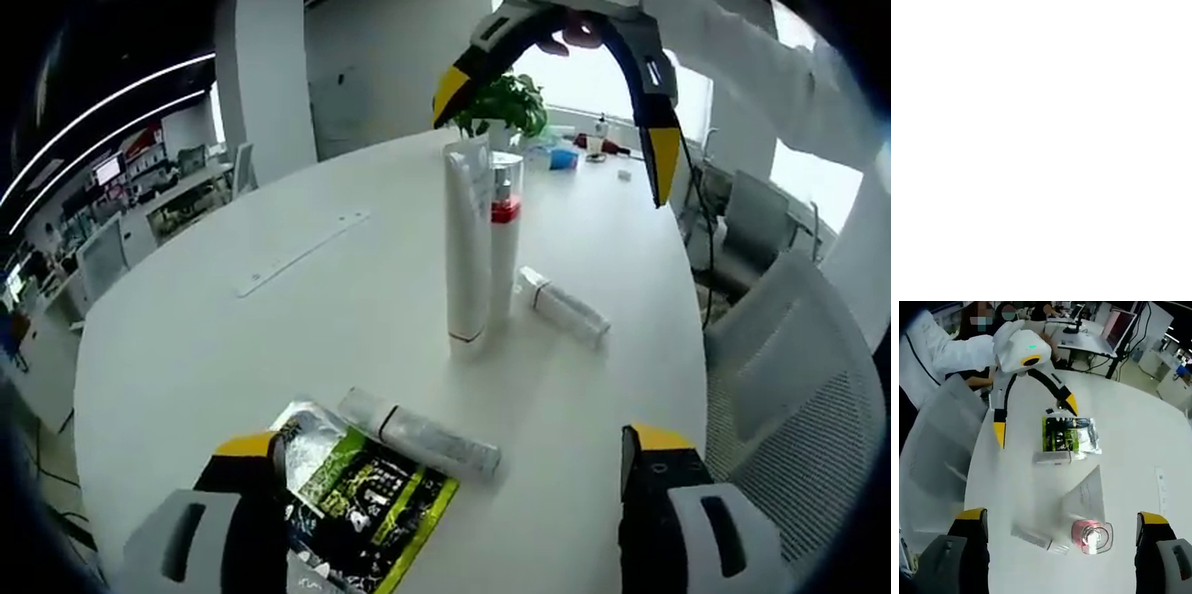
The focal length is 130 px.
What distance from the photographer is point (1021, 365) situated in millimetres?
155

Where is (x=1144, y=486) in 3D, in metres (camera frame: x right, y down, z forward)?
(0.293, 0.115, 0.288)

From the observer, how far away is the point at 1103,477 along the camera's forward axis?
302 millimetres

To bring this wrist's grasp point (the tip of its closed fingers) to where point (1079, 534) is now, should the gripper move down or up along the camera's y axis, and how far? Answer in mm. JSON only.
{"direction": "down", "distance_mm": 47}

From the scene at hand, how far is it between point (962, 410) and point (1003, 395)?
22.2 cm

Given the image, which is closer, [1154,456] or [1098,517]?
[1098,517]

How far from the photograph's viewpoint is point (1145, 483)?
29.2 cm

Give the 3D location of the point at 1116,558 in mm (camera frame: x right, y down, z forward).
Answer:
(171, 286, 199)

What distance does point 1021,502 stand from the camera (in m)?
0.27

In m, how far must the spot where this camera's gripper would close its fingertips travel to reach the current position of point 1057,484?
0.17

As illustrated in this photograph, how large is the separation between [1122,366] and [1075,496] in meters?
3.34

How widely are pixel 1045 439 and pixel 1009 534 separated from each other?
25.4 cm

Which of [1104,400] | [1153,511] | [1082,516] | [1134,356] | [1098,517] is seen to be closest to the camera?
[1098,517]

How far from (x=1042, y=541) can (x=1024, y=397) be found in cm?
41.7

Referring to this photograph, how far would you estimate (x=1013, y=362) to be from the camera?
0.14m

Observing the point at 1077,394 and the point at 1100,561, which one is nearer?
the point at 1100,561

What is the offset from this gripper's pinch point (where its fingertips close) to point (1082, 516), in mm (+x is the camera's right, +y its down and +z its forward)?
(17, 26, 18)

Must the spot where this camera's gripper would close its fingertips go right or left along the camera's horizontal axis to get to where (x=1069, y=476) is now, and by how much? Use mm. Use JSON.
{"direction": "right", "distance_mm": 28}

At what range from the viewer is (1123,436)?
36.2 centimetres

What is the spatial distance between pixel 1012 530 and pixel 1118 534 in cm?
25.6

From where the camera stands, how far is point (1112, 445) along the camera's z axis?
1.135 feet

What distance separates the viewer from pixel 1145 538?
0.05m

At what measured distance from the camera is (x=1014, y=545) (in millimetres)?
224

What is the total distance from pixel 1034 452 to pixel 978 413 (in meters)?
0.23

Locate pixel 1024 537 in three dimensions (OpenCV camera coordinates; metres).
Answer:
(-0.050, 0.179, 0.212)

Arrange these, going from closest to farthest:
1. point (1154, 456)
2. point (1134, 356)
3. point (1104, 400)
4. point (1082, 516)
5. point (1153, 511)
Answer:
point (1082, 516)
point (1153, 511)
point (1154, 456)
point (1104, 400)
point (1134, 356)
